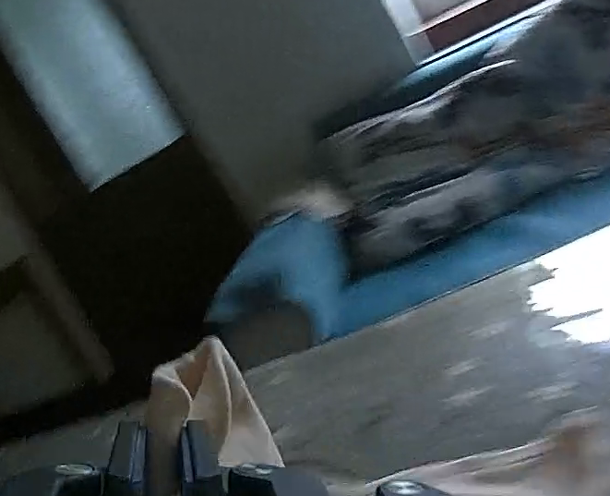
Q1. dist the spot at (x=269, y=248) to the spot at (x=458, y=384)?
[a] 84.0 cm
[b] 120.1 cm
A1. [b] 120.1 cm

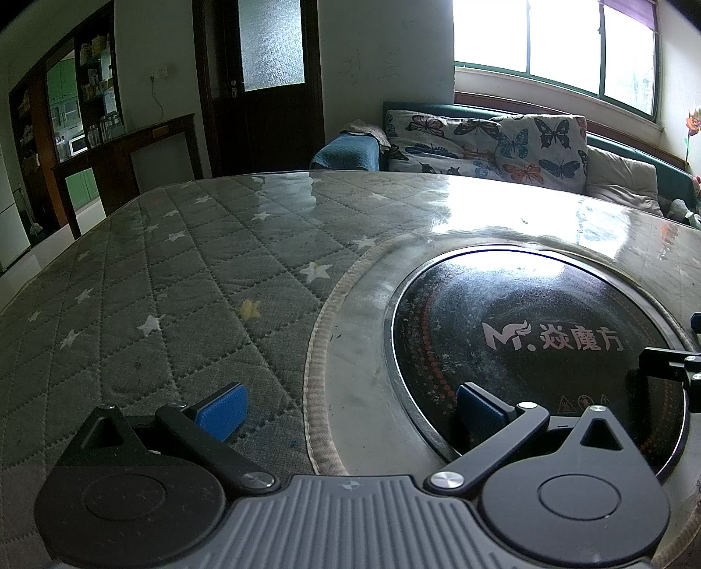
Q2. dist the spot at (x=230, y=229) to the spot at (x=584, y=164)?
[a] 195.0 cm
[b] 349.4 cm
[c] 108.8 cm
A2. [a] 195.0 cm

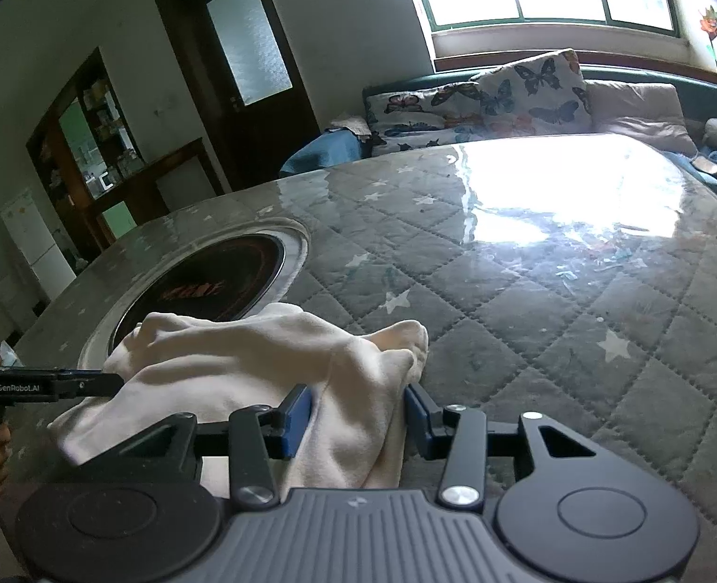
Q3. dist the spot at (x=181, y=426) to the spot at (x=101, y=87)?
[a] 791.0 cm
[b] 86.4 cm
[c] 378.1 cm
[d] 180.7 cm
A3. [c] 378.1 cm

